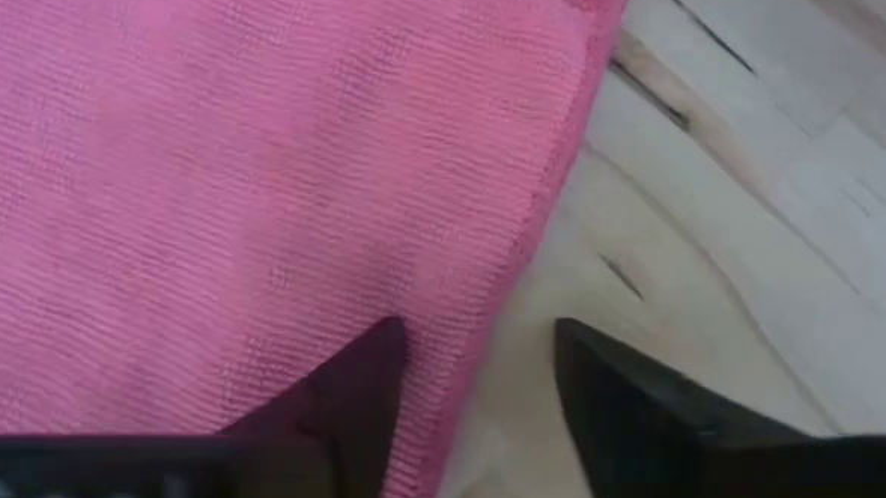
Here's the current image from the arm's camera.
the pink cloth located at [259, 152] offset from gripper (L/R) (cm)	left 4.7
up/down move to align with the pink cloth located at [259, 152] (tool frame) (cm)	up 3.9
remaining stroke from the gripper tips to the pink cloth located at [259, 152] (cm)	0.7
